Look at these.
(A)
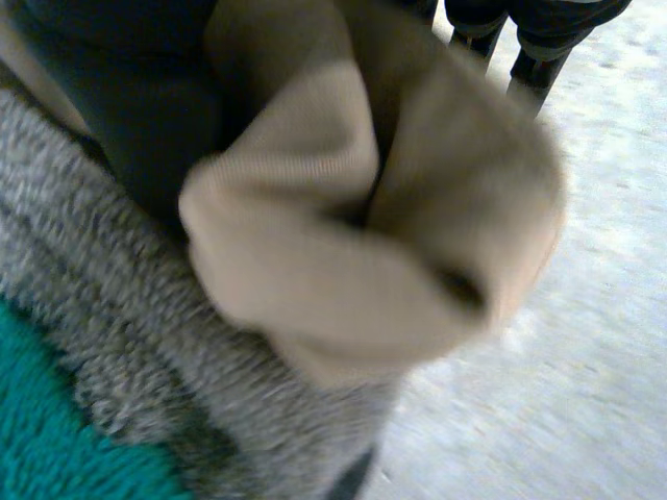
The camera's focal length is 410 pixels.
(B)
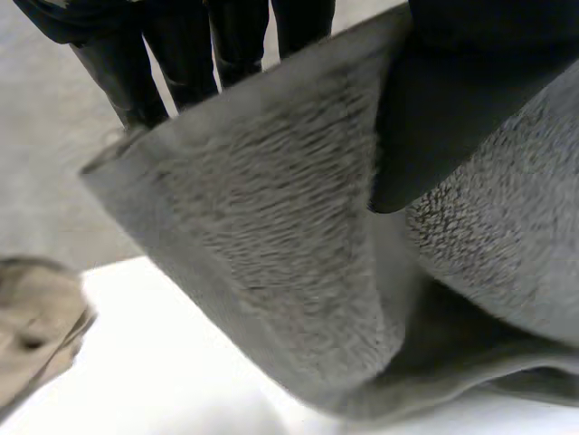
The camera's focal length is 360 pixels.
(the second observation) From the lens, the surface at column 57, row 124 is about 56.6 centimeters away.
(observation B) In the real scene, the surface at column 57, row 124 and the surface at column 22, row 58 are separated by 10.2 centimeters, point to point.
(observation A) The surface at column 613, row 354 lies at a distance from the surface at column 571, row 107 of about 30.6 centimeters.
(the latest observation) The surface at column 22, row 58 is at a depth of 53.4 centimeters.
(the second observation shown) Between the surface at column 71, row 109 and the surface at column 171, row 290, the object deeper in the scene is the surface at column 71, row 109.
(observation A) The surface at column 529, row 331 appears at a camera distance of 50.6 centimeters.
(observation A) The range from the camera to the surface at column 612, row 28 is 48.1 centimeters.
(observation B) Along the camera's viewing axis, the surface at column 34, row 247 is 58.8 centimeters out.
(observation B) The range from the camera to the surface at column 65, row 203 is 59.2 centimeters.
